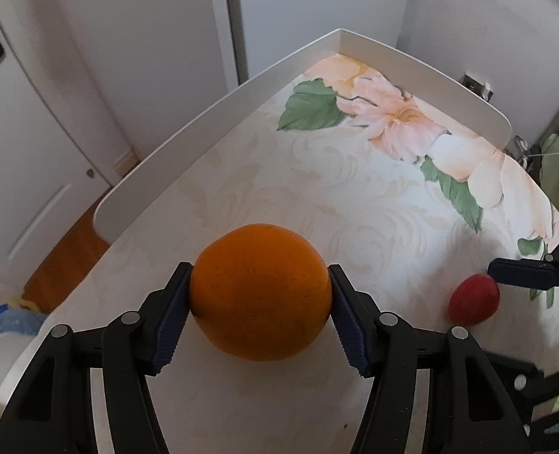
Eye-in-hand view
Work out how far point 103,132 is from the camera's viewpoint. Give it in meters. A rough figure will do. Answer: ~0.82m
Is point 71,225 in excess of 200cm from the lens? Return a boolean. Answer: false
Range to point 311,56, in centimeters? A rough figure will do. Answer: ~19cm
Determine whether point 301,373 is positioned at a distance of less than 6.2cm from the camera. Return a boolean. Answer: false
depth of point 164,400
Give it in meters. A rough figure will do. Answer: ~0.11m
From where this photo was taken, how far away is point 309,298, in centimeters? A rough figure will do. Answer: ~9cm
